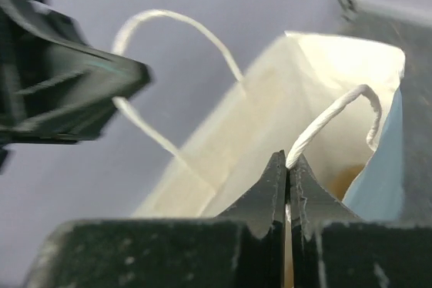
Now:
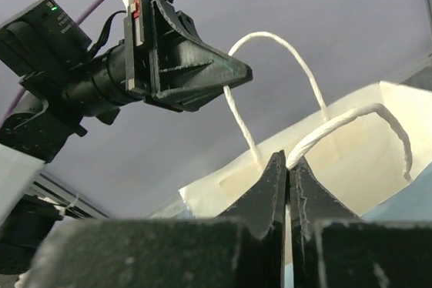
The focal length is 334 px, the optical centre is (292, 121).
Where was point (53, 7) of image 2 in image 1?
moved
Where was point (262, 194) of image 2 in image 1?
on the gripper
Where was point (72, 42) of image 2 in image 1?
moved
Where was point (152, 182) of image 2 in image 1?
hidden
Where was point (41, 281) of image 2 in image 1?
on the gripper
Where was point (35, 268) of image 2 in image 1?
on the gripper
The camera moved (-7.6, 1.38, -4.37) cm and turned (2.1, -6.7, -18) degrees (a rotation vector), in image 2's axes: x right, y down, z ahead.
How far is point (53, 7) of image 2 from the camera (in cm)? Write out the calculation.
In image 1: it moved, so can't triangulate
Depth by eye ≈ 30.0 cm
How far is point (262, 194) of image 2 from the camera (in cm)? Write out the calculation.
In image 1: it moves with the camera, so can't triangulate
Depth by eye ≈ 9.5 cm
